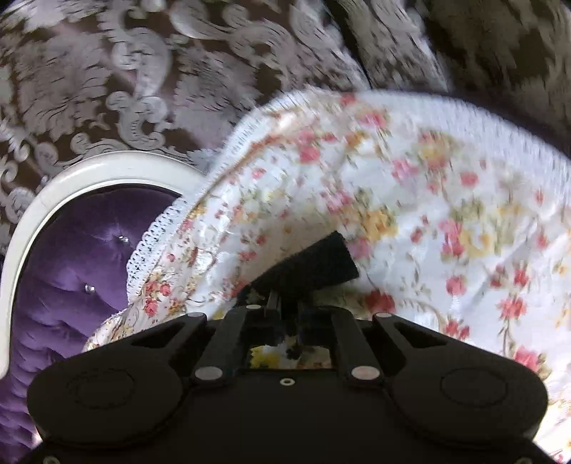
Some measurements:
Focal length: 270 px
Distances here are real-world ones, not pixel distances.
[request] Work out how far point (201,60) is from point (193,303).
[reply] Around 11.4 inches
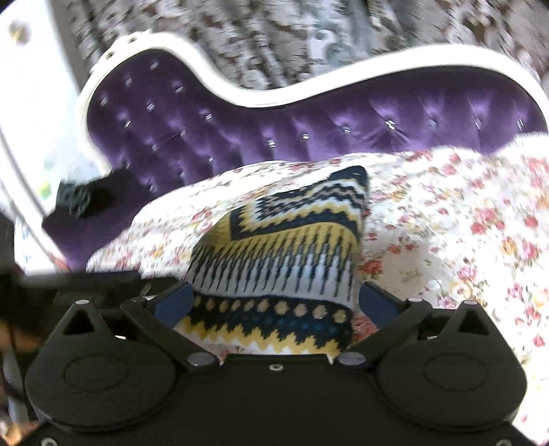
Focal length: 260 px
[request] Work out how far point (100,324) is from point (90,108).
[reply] Around 31.5 inches
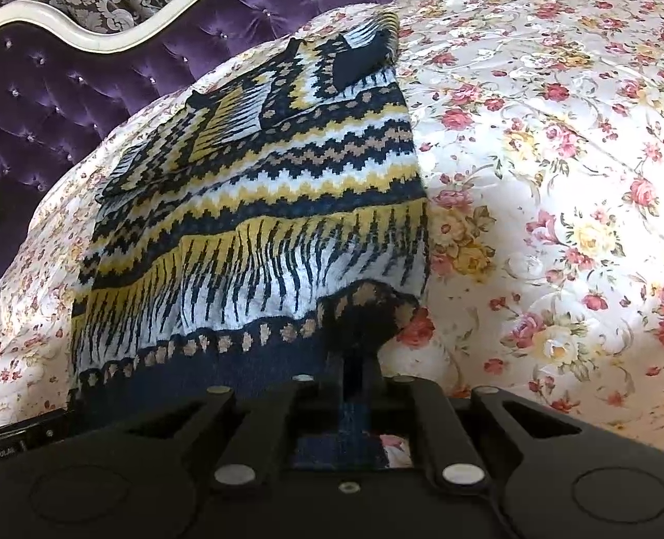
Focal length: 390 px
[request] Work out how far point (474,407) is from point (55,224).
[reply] Around 26.0 inches
